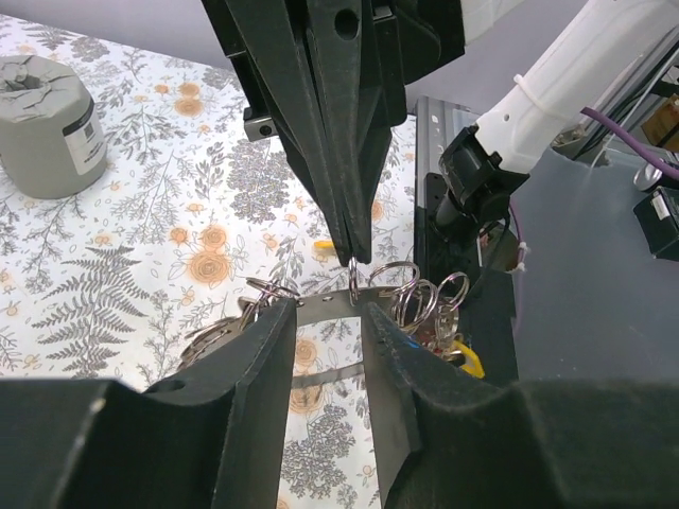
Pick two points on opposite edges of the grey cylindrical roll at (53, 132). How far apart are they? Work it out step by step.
Real span ≈ 14.5 cm
Edge pixels: (53, 62), (53, 197)
Span in pixels = 197 - 62 = 135 px
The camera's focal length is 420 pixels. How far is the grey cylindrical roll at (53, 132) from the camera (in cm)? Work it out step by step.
Depth = focal length * real span / span in pixels = 420 * 14.5 / 135 = 45.1 cm
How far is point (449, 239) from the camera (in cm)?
53.5
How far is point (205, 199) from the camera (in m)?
0.515
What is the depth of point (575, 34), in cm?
34.3
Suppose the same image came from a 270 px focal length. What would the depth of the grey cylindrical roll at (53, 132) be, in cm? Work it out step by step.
Depth = focal length * real span / span in pixels = 270 * 14.5 / 135 = 29.0 cm
